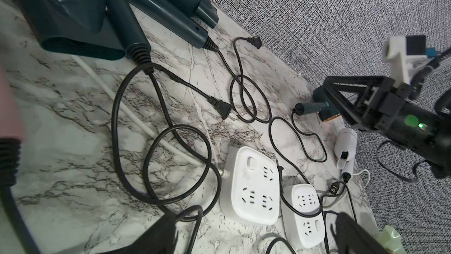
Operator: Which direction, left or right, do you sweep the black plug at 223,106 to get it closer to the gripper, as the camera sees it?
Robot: right
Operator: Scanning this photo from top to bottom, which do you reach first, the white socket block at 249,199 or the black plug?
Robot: the black plug
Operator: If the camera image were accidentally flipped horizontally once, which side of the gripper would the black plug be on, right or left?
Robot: right
